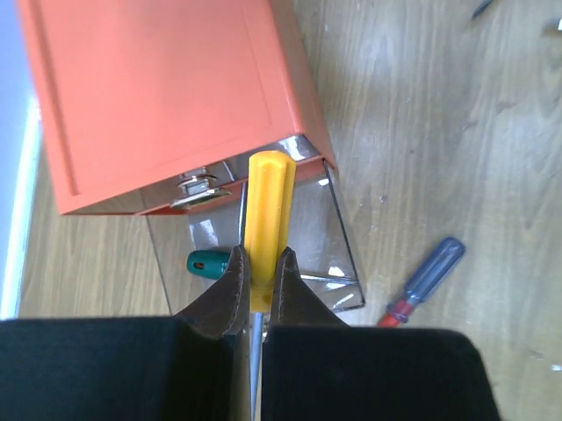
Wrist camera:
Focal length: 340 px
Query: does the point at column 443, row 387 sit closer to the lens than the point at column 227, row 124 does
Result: Yep
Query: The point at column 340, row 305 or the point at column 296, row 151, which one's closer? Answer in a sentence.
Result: The point at column 296, row 151 is closer.
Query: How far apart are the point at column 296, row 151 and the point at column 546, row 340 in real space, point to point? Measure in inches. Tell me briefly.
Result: Just about 10.0 inches.
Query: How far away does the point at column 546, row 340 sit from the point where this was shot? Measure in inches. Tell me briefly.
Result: Depth: 10.6 inches.
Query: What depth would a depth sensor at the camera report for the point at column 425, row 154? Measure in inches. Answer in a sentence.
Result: Its depth is about 11.6 inches.
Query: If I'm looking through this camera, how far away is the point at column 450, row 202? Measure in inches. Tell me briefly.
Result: Roughly 11.4 inches.
